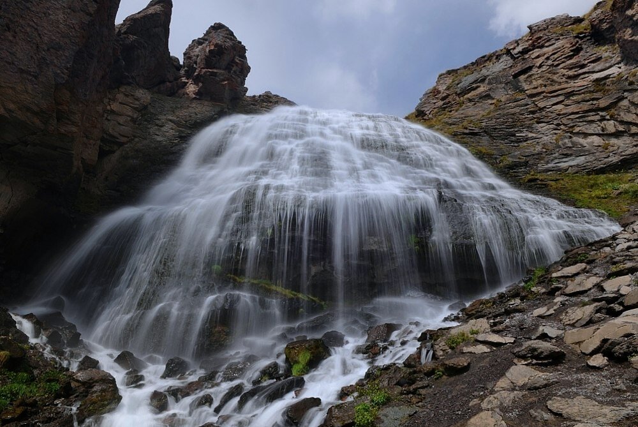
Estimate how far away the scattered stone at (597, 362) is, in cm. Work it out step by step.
Opposite edges: (586, 361), (608, 361)
Actual size ≈ 26.6 cm
Size in pixels = 608 − 586 = 22 px
Focal length ≈ 370 px
Depth = focal length × actual size / size in pixels = 370 × 26.6 / 22 = 447.4 cm
